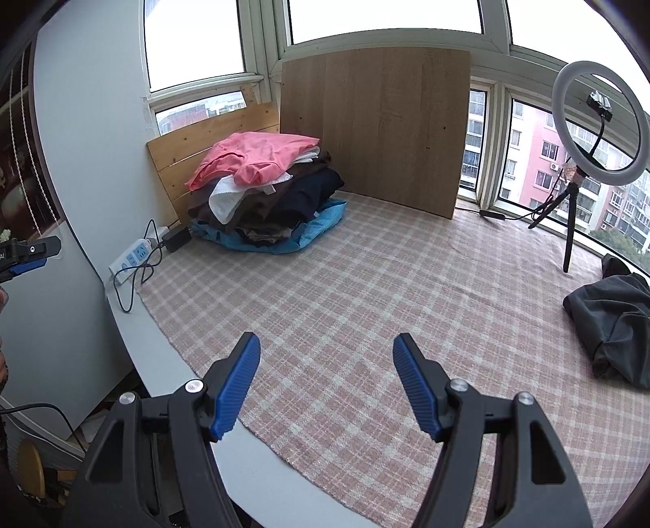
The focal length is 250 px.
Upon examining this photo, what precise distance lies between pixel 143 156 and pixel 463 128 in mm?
780

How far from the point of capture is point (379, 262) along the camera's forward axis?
431mm

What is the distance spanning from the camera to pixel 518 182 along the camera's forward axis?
19.55 inches

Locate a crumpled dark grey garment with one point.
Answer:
(614, 321)

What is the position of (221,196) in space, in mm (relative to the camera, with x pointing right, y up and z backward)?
(-183, 131, -401)

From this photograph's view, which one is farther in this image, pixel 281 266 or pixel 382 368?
pixel 281 266

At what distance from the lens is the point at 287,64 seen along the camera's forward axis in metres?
0.584

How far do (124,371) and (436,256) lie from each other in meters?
0.978

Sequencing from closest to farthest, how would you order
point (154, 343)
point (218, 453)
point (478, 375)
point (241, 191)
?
point (218, 453), point (478, 375), point (154, 343), point (241, 191)

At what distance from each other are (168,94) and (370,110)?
55.1cm

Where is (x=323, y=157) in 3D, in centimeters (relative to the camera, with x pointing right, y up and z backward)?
(-0.6, 27.0, -55.4)

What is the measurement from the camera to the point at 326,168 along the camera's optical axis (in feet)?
1.841

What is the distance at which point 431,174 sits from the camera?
0.515m

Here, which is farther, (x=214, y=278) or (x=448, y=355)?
(x=214, y=278)

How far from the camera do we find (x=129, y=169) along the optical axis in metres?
0.460

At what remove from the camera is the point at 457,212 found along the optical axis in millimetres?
554

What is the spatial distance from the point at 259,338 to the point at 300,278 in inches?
5.08

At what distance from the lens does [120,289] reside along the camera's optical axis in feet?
1.458

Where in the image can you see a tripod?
(573, 211)
